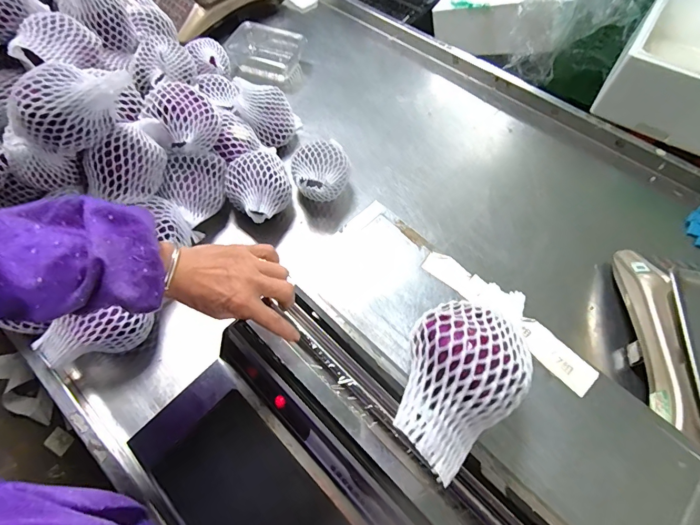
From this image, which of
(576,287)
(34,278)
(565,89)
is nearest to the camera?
(34,278)

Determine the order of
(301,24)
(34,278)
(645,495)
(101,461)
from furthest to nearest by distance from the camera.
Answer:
(301,24), (101,461), (645,495), (34,278)

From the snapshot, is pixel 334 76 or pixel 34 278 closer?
pixel 34 278

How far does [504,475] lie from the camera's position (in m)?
0.40

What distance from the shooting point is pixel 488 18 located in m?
1.92

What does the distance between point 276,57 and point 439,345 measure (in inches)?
36.50

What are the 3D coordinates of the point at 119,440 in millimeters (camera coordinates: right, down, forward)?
(-340, 262, 565)

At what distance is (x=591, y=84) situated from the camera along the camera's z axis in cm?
195.0

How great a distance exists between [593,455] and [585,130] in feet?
2.51

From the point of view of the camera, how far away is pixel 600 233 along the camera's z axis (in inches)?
31.33

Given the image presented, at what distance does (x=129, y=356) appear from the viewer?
626mm

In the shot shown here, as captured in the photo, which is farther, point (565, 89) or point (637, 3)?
point (565, 89)

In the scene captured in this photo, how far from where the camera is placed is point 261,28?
3.374ft

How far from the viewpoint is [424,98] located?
38.90 inches

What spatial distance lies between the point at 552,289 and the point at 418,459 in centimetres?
46.0

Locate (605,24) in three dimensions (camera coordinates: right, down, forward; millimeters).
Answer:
(1119, -1047, 1793)

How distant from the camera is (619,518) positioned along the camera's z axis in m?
0.39

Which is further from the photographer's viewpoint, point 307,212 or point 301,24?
point 301,24

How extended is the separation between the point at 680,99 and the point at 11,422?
8.135ft

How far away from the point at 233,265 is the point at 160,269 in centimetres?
6.8

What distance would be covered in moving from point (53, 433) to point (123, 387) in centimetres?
99.4

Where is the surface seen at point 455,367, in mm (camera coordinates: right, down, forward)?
(90, 91, 345)

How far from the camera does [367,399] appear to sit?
1.422 ft
